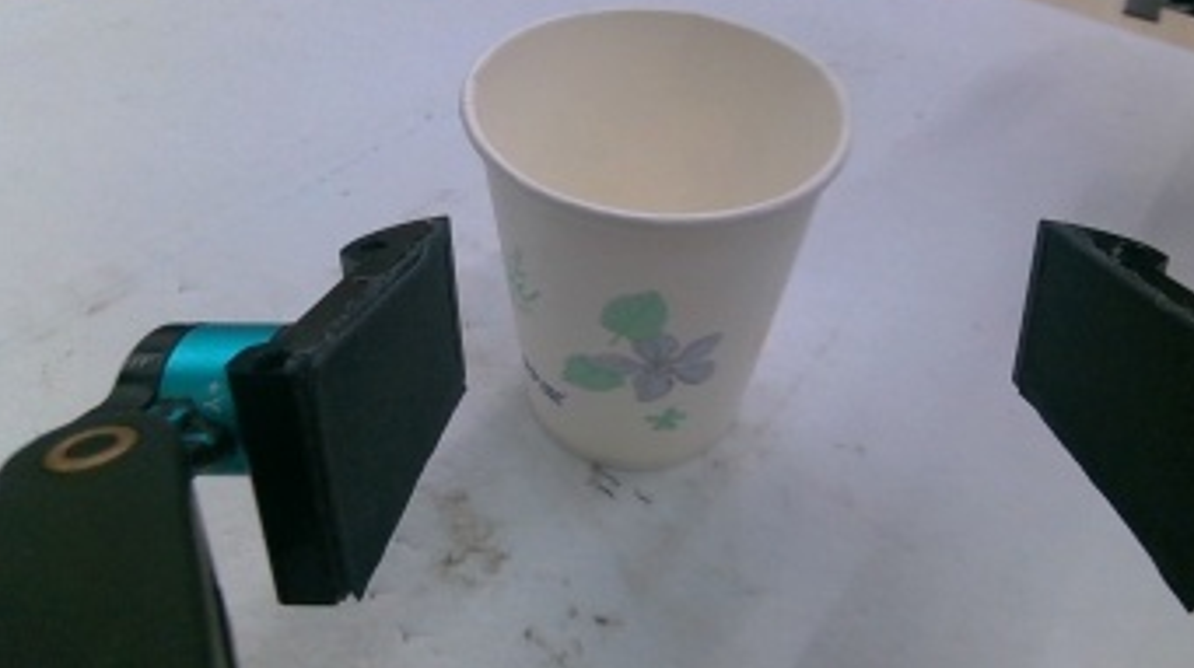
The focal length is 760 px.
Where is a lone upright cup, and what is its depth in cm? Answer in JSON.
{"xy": [656, 229], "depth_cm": 11.4}
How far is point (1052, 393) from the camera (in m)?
0.097
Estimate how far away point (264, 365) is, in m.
0.067
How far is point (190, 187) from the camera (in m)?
0.232
